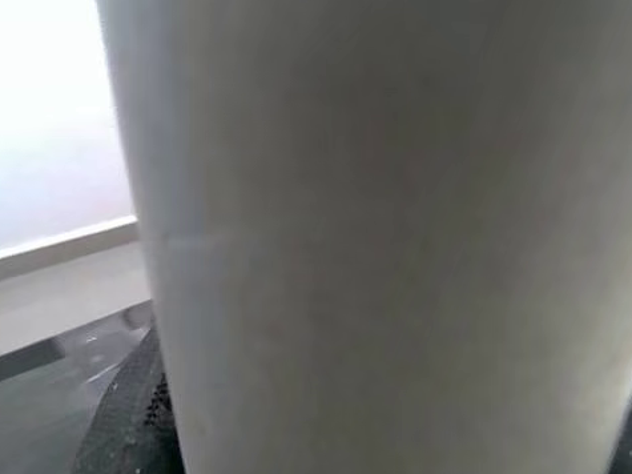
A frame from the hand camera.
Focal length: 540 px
Tell me the distance between the camera and the point at (172,445). I need it in inches. Leave out the unit.
2.5

How far is the point at (201,9) from me, looking through this camera? I need it in inches. Leave out the unit.
1.8

how far is it the point at (512,205) to the point at (256,153)
I need it in inches. Leave out the unit.
1.0

Are the camera and the point at (512,205) less than 1 inch apart?
No

Give the depth of the point at (402,140) relative to the camera. I need it in inches. Leave out the unit.
1.9

What distance is the point at (148,400) from the camera at? I need it in inches. Leave out the unit.
2.6

Tell me the distance between the camera and the point at (256,153). I need it in inches. Leave out the unit.
2.0

